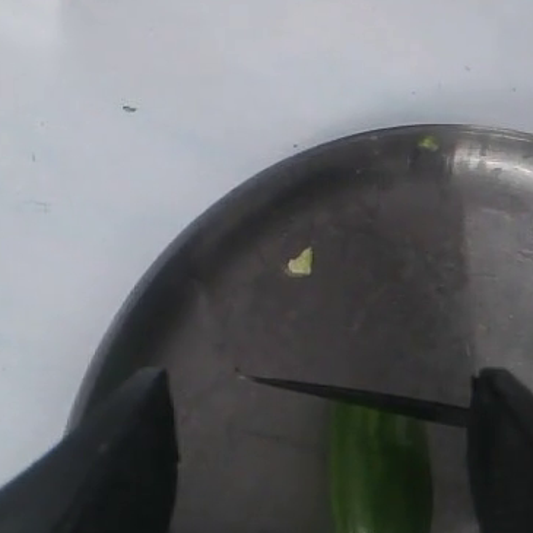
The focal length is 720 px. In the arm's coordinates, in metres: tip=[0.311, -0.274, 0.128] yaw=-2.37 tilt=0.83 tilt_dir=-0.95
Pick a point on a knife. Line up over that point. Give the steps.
Knife: at (434, 412)
Spot straight below the gripper: (260, 497)
Error right in the picture: about 0.056 m
Error up in the picture: about 0.028 m
Picture right, in the arm's axes = (cos(yaw), sin(yaw)) = (cos(-2.37), sin(-2.37)) = (-0.717, -0.697)
Picture up, in the arm's axes = (-sin(yaw), cos(yaw)) = (0.697, -0.717)
Move = error right * picture right + error up * picture up = 0.056 * (-0.717, -0.697) + 0.028 * (0.697, -0.717) = (-0.021, -0.059) m
Target = tip + move = (0.311, -0.274) + (-0.021, -0.059) = (0.290, -0.333) m
Distance to move = sqrt((-0.021)^2 + (-0.059)^2) = 0.063 m
Lined up before the move (within 0.02 m)? 0.063 >= 0.02, so no
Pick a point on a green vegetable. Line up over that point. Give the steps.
Green vegetable: at (378, 494)
Spot straight below the gripper: (260, 497)
Error right in the picture: about 0.031 m
Error up in the picture: about -0.001 m
Picture right, in the arm's axes = (cos(yaw), sin(yaw)) = (cos(-2.37), sin(-2.37)) = (-0.717, -0.697)
Picture up, in the arm's axes = (-sin(yaw), cos(yaw)) = (0.697, -0.717)
Move = error right * picture right + error up * picture up = 0.031 * (-0.717, -0.697) + (-0.001) * (0.697, -0.717) = (-0.023, -0.021) m
Target = tip + move = (0.311, -0.274) + (-0.023, -0.021) = (0.288, -0.295) m
Distance to move = sqrt((-0.023)^2 + (-0.021)^2) = 0.031 m
Lined up before the move (within 0.02 m)? 0.031 >= 0.02, so no
